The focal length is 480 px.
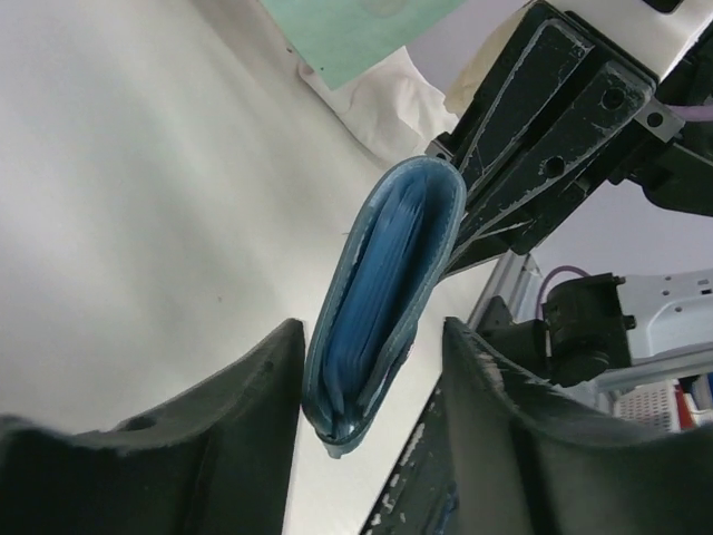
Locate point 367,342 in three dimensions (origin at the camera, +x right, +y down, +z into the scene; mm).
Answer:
(3, 21, 136)

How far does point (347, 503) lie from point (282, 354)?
0.233m

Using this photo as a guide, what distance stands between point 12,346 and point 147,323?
0.058m

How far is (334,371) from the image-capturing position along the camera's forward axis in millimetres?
132

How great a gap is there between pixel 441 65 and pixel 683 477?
2.455 ft

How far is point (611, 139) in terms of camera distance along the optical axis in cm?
19.4

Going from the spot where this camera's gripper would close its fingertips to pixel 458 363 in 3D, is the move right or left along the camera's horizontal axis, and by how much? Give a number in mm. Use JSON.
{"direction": "right", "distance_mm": 19}

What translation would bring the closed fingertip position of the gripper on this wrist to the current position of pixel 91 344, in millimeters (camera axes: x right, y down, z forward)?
(-126, 16, 75)

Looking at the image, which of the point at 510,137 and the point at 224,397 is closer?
the point at 224,397

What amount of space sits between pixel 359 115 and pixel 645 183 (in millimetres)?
263

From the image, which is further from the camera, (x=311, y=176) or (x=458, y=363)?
(x=311, y=176)

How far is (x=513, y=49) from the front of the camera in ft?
0.655

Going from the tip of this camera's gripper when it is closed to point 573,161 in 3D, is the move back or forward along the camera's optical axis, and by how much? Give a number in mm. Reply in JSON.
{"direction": "forward", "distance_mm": 43}

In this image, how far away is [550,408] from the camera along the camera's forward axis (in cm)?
7.8

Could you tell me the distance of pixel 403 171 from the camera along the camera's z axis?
0.143m

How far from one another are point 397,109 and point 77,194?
31.0cm

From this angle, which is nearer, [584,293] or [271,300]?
[271,300]

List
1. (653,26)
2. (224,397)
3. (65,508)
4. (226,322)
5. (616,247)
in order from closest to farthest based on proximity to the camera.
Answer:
(65,508)
(224,397)
(653,26)
(226,322)
(616,247)

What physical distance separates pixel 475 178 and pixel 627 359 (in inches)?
12.38

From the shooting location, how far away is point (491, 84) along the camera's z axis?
0.695 feet

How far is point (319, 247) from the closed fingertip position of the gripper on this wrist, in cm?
22.9

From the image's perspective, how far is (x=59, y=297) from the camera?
22.1 centimetres

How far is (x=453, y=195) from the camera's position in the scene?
0.465 ft

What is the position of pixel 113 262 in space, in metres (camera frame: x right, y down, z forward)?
(-0.122, -0.003, 0.246)

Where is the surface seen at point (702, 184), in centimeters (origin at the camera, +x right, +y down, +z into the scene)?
(19.8, -4.8, 26.5)

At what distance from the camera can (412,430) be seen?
0.382m

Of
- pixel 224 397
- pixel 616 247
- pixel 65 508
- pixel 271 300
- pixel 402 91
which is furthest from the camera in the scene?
pixel 616 247
